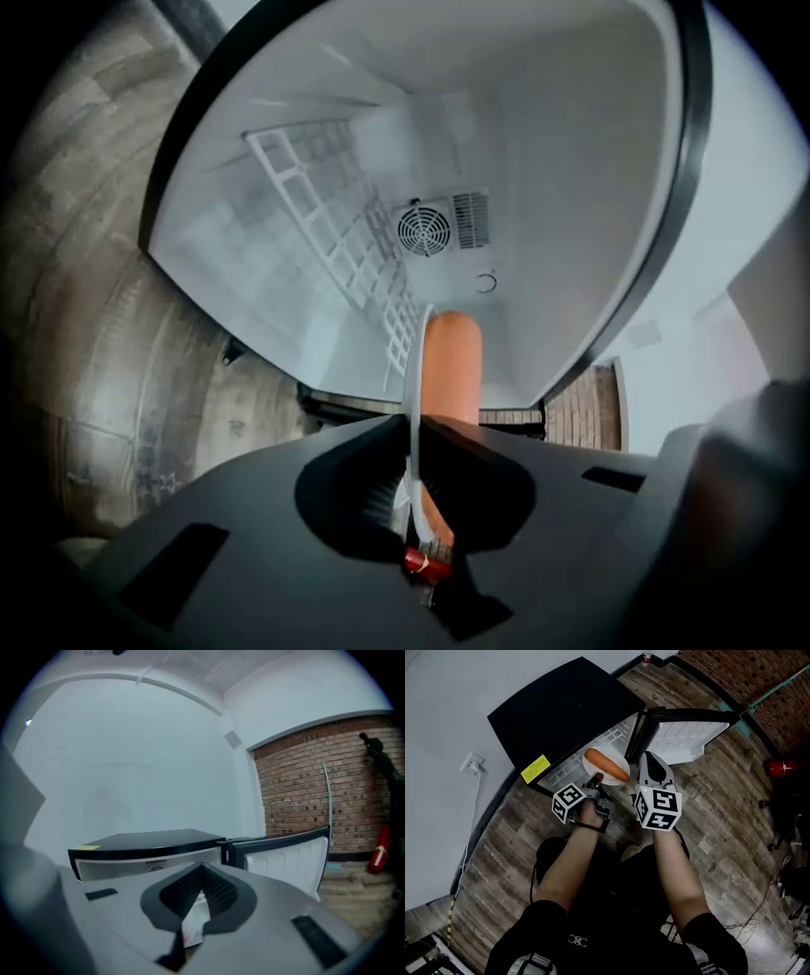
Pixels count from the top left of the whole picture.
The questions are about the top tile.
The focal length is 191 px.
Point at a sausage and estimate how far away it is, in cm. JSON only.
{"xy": [452, 370], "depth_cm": 11.9}
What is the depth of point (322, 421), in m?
0.379
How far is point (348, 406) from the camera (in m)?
0.346
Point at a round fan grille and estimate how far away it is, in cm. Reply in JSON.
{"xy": [424, 233], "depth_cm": 27.8}
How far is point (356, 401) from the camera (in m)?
0.346
